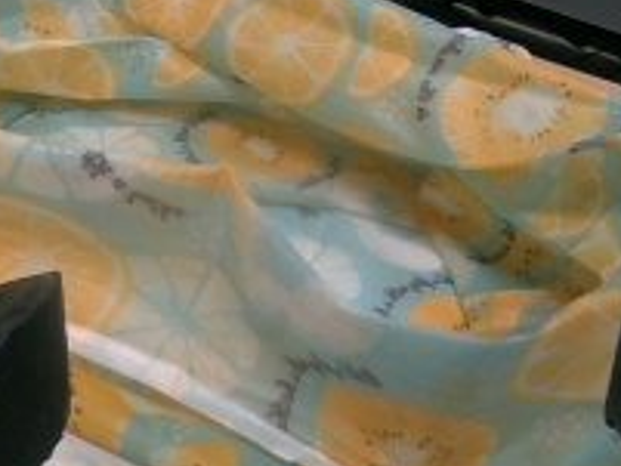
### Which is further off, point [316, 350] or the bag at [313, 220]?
The bag at [313, 220].

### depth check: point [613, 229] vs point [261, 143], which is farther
Point [261, 143].

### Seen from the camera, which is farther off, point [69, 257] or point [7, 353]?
Point [69, 257].

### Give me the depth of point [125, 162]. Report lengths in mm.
143 millimetres.

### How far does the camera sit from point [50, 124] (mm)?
261 millimetres.

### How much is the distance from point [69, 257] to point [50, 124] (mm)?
113 millimetres.

